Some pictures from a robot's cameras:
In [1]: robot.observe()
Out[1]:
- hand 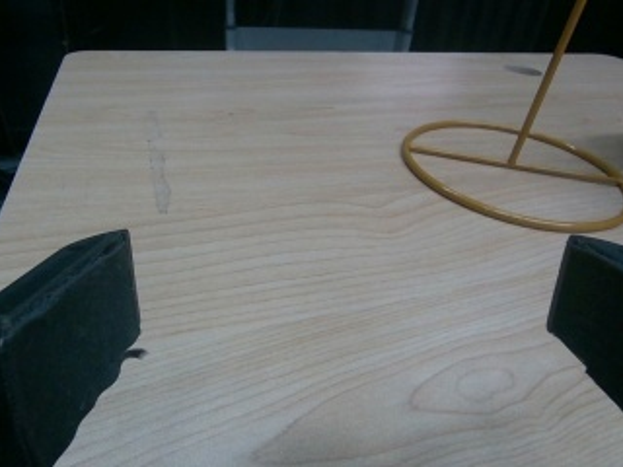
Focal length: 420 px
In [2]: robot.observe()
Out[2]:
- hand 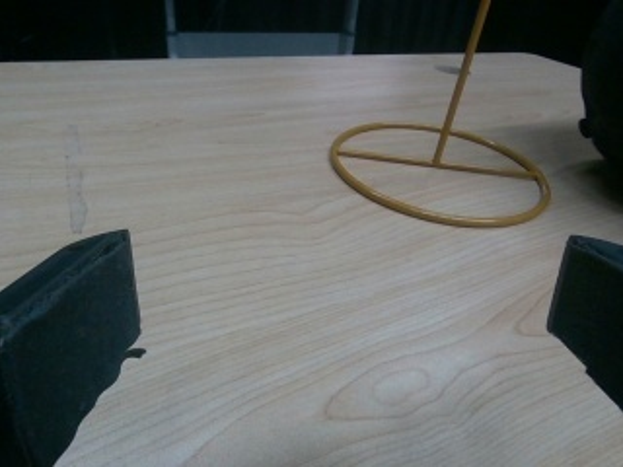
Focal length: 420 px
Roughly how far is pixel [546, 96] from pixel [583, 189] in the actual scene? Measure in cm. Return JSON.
{"value_cm": 25.9}
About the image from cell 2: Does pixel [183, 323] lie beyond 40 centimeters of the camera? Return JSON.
{"value": false}
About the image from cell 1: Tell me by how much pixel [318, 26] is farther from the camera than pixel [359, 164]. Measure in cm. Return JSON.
{"value_cm": 146.8}
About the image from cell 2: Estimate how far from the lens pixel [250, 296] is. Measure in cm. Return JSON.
{"value_cm": 19.2}
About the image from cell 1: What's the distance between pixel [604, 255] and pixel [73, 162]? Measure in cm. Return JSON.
{"value_cm": 28.2}
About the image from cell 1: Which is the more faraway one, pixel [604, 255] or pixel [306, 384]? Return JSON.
{"value": "pixel [306, 384]"}
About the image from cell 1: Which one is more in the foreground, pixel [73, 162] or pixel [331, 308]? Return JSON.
{"value": "pixel [331, 308]"}
